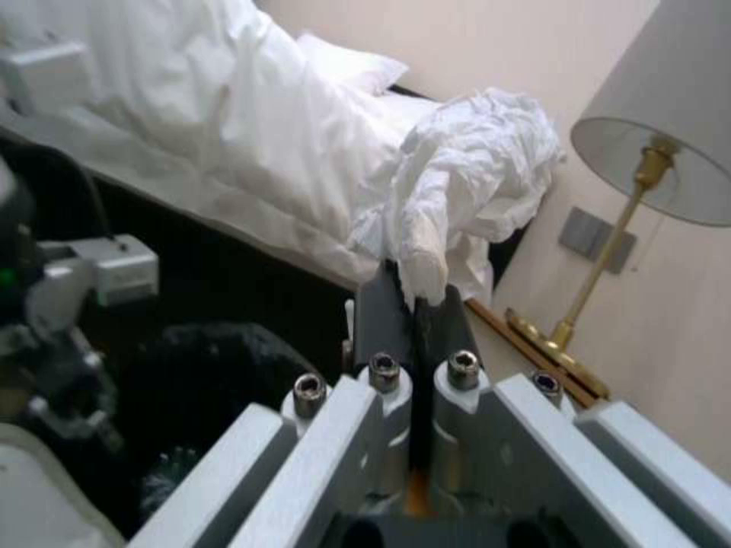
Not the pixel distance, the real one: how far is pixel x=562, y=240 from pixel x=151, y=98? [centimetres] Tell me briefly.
Straight line: 108.3 cm.
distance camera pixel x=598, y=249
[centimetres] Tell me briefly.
Maybe 103.7 cm.
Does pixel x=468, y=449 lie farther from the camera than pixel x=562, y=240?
no
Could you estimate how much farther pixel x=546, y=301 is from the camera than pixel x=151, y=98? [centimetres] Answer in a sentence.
Pixel x=546, y=301 is farther by 70.8 cm.
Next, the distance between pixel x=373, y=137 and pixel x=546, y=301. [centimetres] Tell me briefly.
About 71.8 cm, straight-line.
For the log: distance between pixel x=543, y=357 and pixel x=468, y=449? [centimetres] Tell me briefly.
~68.4 cm
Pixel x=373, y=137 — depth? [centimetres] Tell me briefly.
About 63.7 cm.
